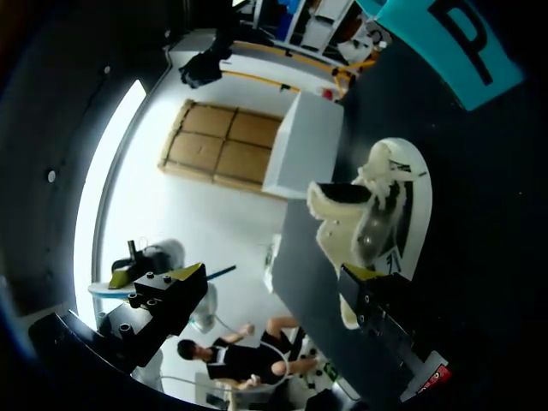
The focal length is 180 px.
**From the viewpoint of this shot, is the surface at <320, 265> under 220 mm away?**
no

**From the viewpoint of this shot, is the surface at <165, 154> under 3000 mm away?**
yes

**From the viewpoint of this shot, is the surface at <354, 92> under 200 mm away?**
no

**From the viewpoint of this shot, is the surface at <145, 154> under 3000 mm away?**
yes

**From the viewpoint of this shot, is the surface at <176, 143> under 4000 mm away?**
yes

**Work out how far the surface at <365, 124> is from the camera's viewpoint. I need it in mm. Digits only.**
343

